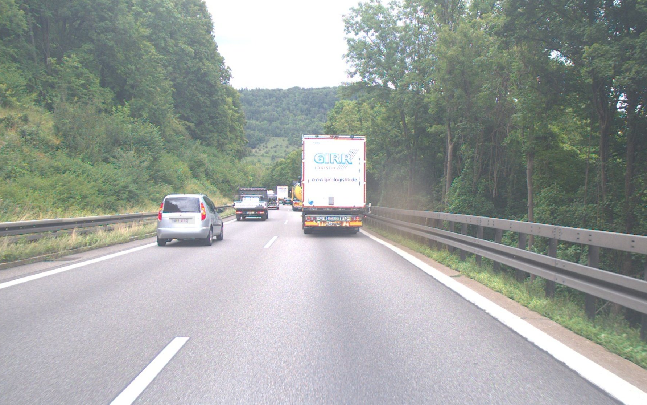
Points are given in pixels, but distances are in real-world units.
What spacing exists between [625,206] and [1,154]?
27.6 meters

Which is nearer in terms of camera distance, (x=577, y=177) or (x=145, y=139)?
(x=577, y=177)

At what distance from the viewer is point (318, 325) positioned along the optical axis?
22.9ft

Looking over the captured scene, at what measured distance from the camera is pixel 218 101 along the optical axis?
80234 millimetres

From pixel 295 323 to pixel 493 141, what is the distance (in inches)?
894

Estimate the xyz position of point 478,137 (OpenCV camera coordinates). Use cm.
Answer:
(724, -288, 2723)

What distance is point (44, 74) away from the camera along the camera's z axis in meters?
48.6

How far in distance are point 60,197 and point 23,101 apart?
18.0m

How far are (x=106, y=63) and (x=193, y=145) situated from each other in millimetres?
22438

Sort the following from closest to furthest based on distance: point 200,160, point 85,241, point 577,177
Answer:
1. point 85,241
2. point 577,177
3. point 200,160

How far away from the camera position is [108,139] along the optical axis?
4226cm

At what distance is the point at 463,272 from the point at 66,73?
46.3 m

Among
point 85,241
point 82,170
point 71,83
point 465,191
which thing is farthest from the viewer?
point 71,83

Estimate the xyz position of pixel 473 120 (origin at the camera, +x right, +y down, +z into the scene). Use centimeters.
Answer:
(750, -391, 2917)

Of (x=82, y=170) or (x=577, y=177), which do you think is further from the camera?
(x=82, y=170)

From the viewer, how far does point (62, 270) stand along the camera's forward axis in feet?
40.1

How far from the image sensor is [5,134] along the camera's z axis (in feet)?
114

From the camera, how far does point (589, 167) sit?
20.7 m

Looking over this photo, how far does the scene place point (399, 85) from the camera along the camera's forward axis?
125 feet

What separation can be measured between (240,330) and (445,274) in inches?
233

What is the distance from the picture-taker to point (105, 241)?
59.6 ft

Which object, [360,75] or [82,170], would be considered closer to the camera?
[82,170]

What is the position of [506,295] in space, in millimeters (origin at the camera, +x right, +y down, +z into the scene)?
(2879, 1398, 9156)
